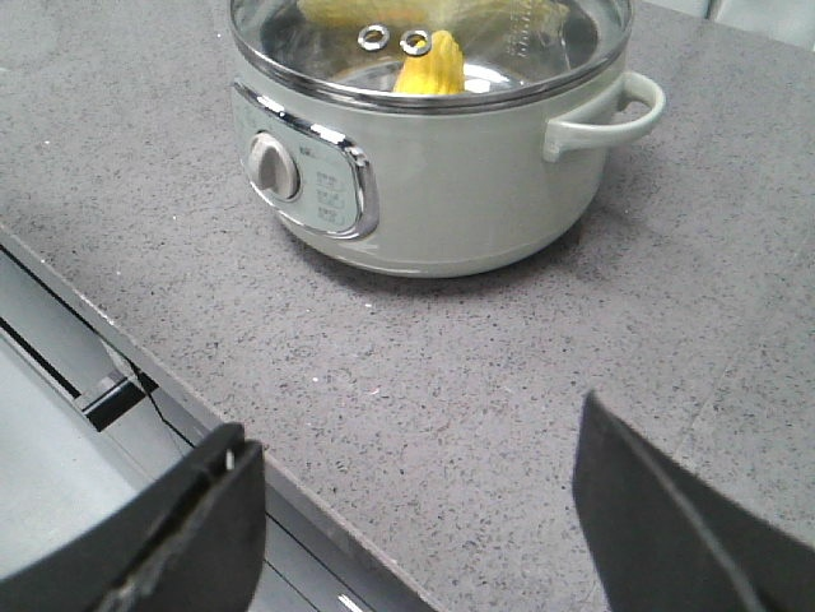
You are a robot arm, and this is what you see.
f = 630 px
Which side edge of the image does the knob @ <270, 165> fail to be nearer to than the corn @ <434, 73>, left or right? Right
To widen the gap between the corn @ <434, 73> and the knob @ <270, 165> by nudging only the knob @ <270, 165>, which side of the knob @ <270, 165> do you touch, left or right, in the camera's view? Right
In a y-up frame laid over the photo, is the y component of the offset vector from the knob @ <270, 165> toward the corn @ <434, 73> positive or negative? Positive
